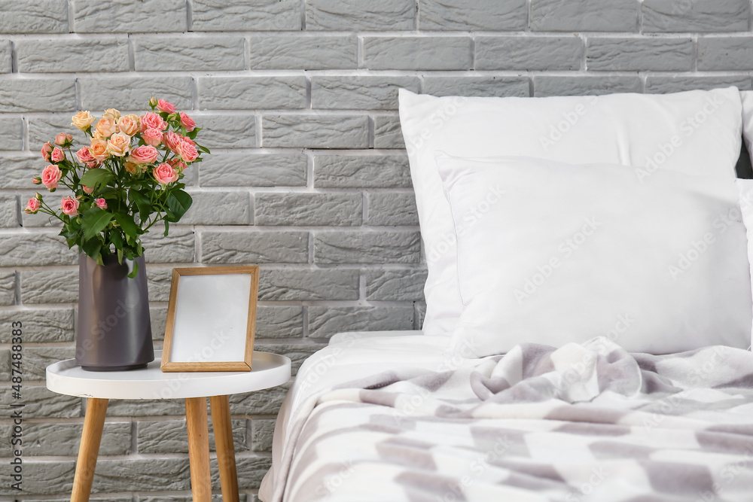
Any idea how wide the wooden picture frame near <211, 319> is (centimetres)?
The wooden picture frame near <211, 319>: about 16.3 centimetres.

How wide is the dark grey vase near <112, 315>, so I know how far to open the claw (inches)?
It's about 4.8 inches across.

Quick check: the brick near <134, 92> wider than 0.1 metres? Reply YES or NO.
YES

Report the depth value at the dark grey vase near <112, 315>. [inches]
Its depth is about 55.3 inches.

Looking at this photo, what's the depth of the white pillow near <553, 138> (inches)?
Estimated at 59.2 inches.

